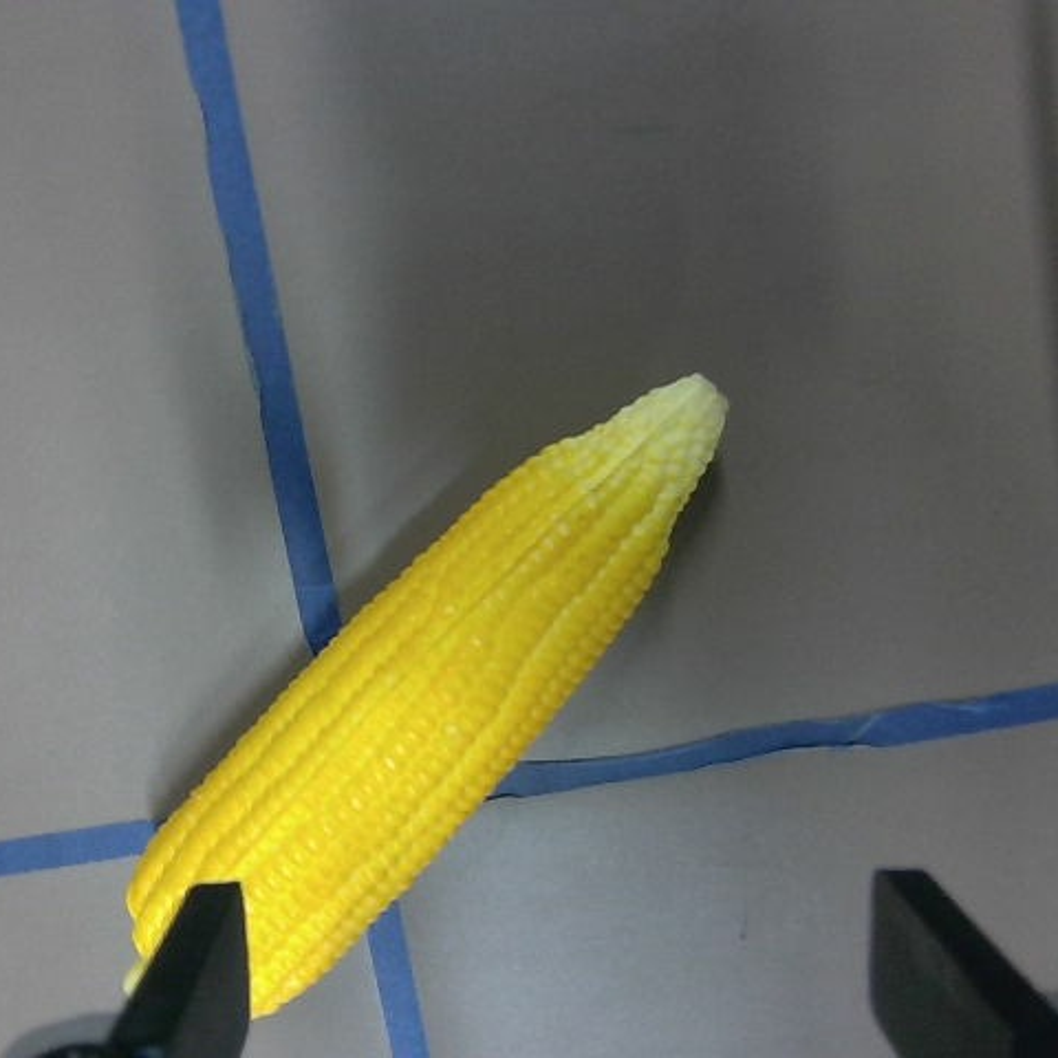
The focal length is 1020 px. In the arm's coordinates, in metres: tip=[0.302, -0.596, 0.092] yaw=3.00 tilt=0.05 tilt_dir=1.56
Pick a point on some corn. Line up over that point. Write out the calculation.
Corn: pixel (340, 794)
Going straight down, the gripper lands at: (527, 744)
Offset right in the image ≈ -0.041 m
Offset up in the image ≈ -0.008 m
Image right, in the arm's axes = (cos(yaw), sin(yaw)) = (cos(3.00), sin(3.00)) = (-0.990, 0.141)
Image up, in the arm's axes = (-sin(yaw), cos(yaw)) = (-0.141, -0.990)
Move = offset right * image right + offset up * image up = -0.041 * (-0.990, 0.141) + (-0.008) * (-0.141, -0.990) = (0.042, 0.002) m
Goal = tip + move = (0.302, -0.596) + (0.042, 0.002) = (0.344, -0.594) m
Length of the move = sqrt(0.042^2 + 0.002^2) = 0.042 m
Lined up to begin with (within 0.02 m)? 0.042 >= 0.02, so no
